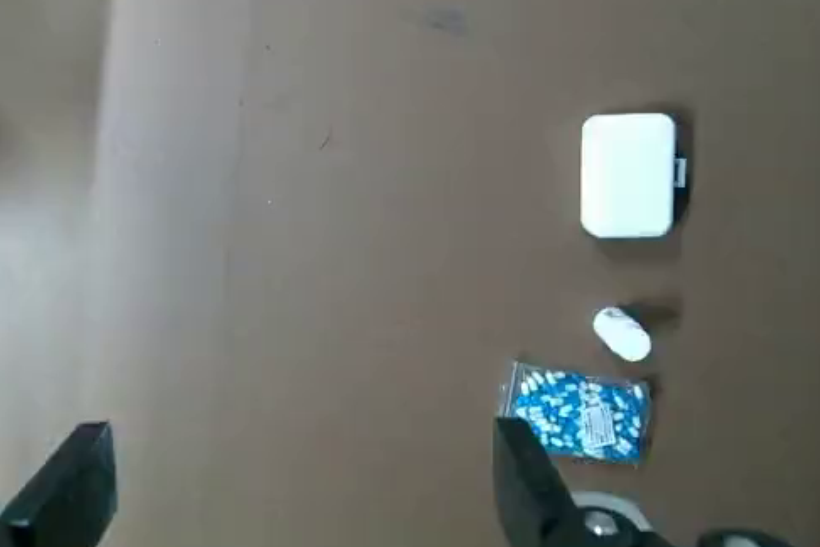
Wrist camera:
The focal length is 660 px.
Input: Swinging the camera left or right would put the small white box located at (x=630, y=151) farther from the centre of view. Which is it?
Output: Left
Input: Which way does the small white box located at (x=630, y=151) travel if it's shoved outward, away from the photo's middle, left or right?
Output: Right
